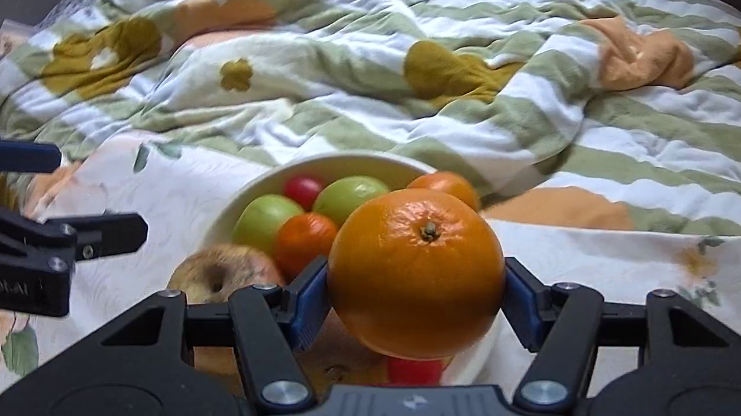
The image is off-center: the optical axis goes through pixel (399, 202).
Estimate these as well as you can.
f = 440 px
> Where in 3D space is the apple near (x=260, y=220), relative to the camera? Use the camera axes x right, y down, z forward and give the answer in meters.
[-0.090, 0.035, 0.249]
